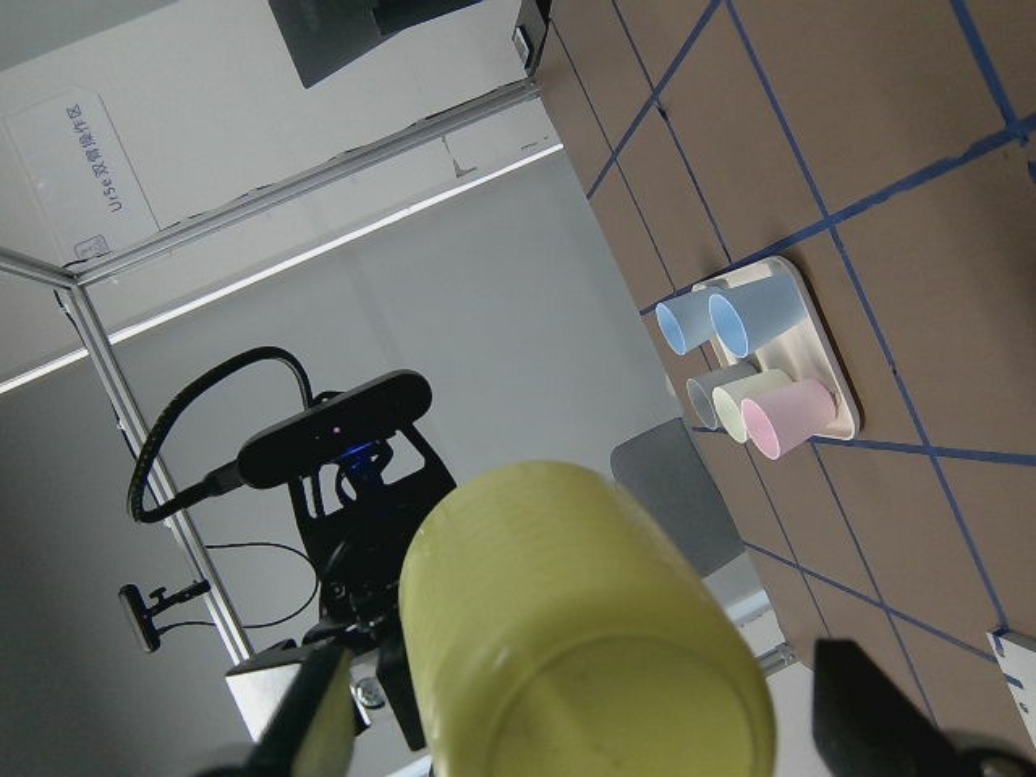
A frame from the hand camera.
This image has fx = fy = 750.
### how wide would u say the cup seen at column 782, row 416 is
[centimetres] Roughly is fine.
7 cm.

